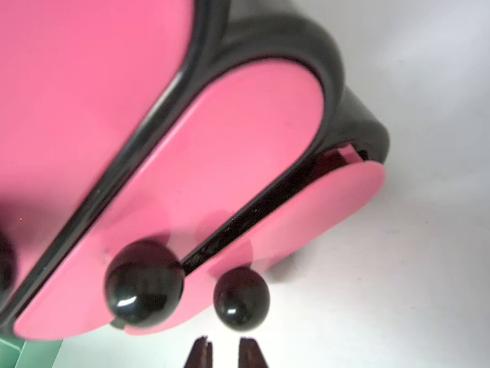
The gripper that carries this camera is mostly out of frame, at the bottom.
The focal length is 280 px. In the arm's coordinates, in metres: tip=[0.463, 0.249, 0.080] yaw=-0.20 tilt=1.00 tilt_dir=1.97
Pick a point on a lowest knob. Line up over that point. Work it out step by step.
Lowest knob: pixel (242, 305)
Where the gripper would land: (317, 330)
Offset right in the picture ~ -0.012 m
Offset up in the picture ~ 0.014 m
Picture right, in the arm's axes = (cos(yaw), sin(yaw)) = (cos(-0.20), sin(-0.20)) = (0.980, -0.199)
Picture up, in the arm's axes = (-sin(yaw), cos(yaw)) = (0.199, 0.980)
Move = offset right * picture right + offset up * picture up = -0.012 * (0.980, -0.199) + 0.014 * (0.199, 0.980) = (-0.009, 0.016) m
Goal = tip + move = (0.463, 0.249) + (-0.009, 0.016) = (0.454, 0.265) m
Length of the move = sqrt((-0.009)**2 + 0.016**2) = 0.018 m
Lined up before moving (within 0.02 m)? 0.018 < 0.02, so yes
